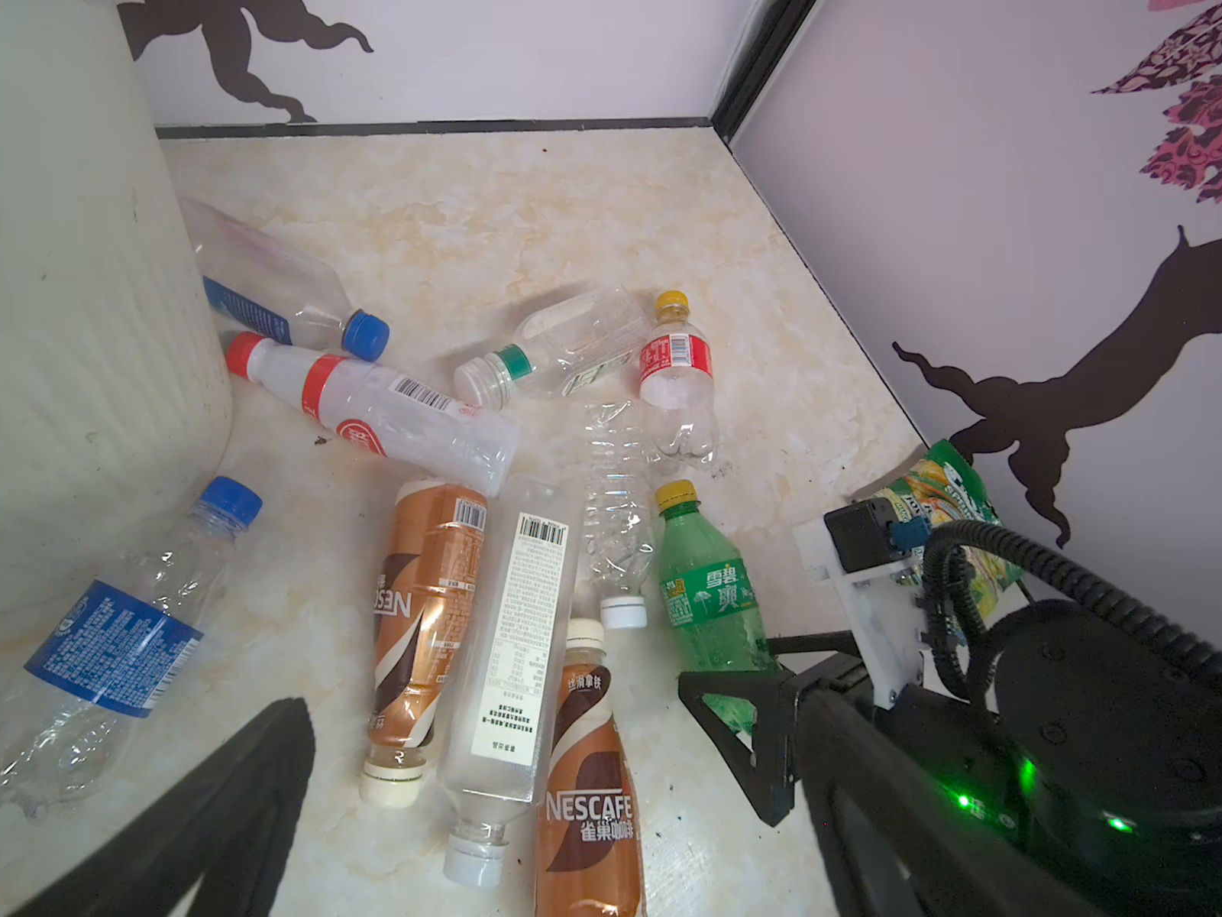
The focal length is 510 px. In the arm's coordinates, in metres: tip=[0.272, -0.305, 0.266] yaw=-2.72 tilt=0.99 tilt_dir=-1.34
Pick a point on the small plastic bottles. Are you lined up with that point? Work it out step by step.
Small plastic bottles: at (395, 413)
Where the gripper would land if lowered straight down: (433, 737)
Offset right in the picture ≈ -0.043 m
Offset up in the picture ≈ 0.172 m
Picture right, in the arm's axes = (cos(yaw), sin(yaw)) = (cos(-2.72), sin(-2.72)) = (-0.912, -0.409)
Picture up, in the arm's axes = (-sin(yaw), cos(yaw)) = (0.409, -0.912)
Move = offset right × picture right + offset up × picture up = -0.043 × (-0.912, -0.409) + 0.172 × (0.409, -0.912) = (0.110, -0.139) m
New position = tip + move = (0.272, -0.305) + (0.110, -0.139) = (0.382, -0.444) m
Distance to move = √(0.110² + (-0.139)²) = 0.177 m
Lined up (within 0.02 m)? 0.177 ≥ 0.02, so no
